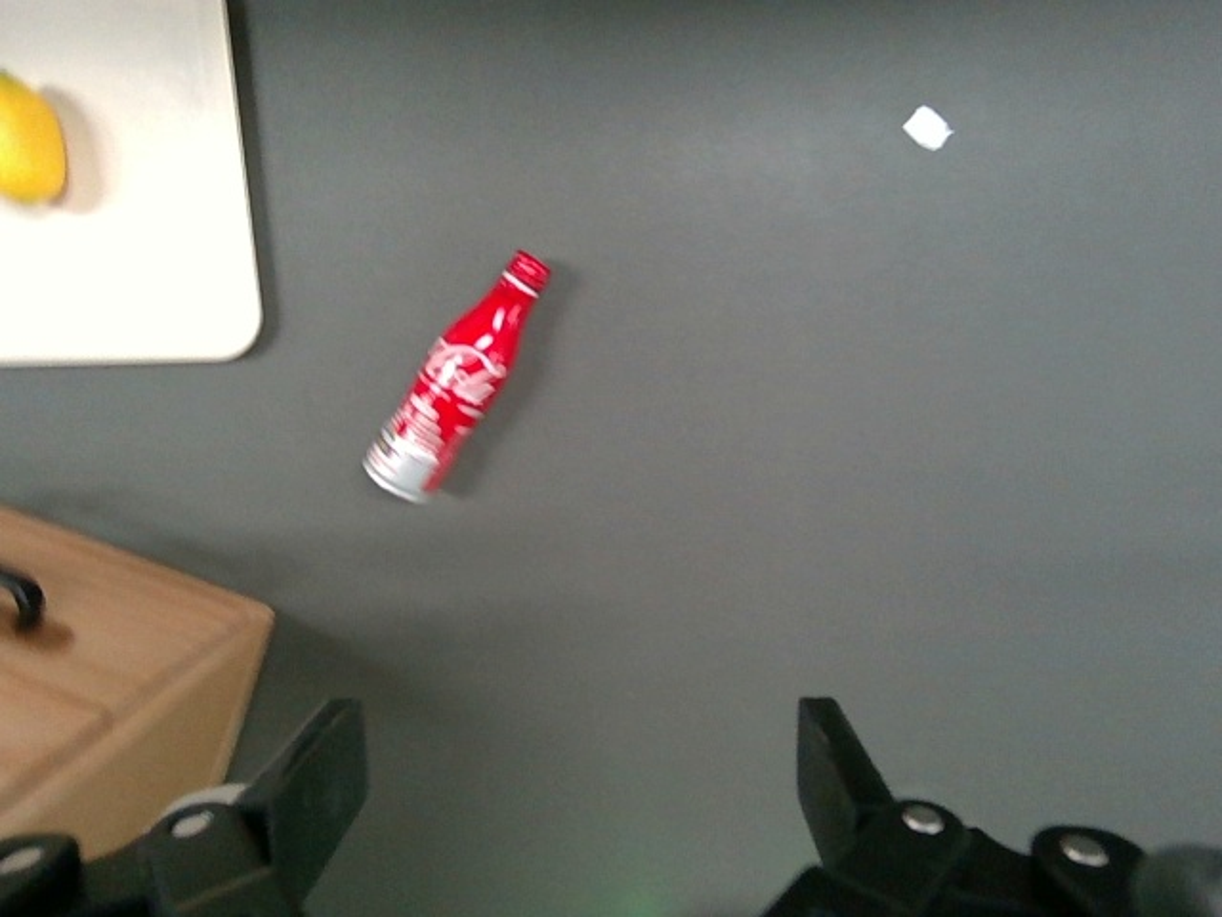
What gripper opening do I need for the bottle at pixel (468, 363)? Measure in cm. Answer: Roughly 5.3cm
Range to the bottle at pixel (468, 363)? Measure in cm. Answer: Roughly 49.0cm
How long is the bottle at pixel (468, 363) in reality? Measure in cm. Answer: Roughly 18.5cm
